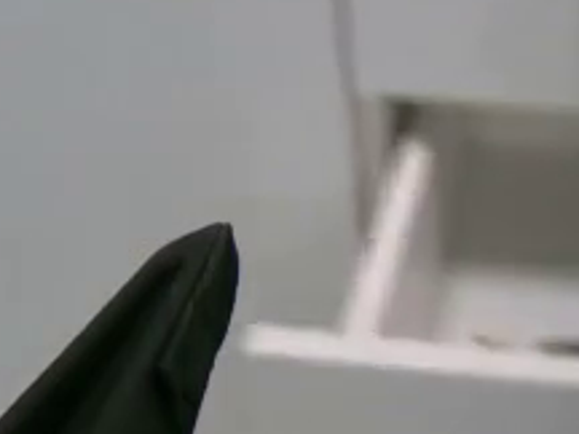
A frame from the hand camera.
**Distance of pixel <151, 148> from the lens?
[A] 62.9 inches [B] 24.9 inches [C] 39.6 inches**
[B]

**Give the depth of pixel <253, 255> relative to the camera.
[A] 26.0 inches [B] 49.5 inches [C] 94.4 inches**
[A]

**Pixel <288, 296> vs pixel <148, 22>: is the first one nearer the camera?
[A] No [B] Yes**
[A]

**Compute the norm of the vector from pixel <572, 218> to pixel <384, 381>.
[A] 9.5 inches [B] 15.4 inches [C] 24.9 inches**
[B]

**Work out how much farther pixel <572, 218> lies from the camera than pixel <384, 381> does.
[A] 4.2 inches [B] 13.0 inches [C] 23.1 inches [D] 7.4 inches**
[B]

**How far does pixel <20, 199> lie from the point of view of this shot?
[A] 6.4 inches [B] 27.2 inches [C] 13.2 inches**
[B]

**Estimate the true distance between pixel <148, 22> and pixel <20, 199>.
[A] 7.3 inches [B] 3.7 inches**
[A]

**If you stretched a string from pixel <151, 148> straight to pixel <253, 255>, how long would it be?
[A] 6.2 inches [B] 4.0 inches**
[B]

